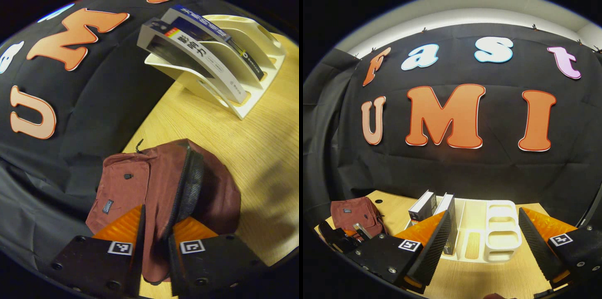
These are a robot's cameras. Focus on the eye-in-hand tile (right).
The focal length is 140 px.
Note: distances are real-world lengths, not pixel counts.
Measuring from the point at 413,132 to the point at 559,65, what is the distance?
2.748 feet

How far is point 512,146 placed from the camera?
0.505 metres

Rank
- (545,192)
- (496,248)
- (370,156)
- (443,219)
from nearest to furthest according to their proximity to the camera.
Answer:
(443,219), (496,248), (545,192), (370,156)

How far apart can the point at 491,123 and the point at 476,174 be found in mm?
264

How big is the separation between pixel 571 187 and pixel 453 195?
0.634 metres

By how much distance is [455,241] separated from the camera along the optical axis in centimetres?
39.8

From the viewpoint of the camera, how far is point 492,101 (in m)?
0.478

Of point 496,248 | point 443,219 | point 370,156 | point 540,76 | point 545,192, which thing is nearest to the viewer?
point 443,219

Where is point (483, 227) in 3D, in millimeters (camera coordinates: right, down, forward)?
(110, 364, 449)

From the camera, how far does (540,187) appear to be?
1.781 ft

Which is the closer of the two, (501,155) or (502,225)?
(502,225)

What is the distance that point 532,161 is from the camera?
506 millimetres

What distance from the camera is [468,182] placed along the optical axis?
2.025 ft

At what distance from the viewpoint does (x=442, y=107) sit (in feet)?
1.750

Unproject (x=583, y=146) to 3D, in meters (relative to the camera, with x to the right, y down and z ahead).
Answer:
(0.628, -0.022, 0.418)

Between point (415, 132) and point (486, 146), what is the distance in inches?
12.57

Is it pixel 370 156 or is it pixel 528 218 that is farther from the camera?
pixel 370 156

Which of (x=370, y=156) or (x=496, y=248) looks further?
(x=370, y=156)

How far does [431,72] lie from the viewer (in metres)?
0.548

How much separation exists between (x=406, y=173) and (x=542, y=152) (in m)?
0.684

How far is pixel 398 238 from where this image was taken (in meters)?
0.076

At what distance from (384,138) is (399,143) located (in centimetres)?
10.7

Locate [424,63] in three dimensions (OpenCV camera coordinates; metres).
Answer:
(-0.174, -0.506, 0.558)
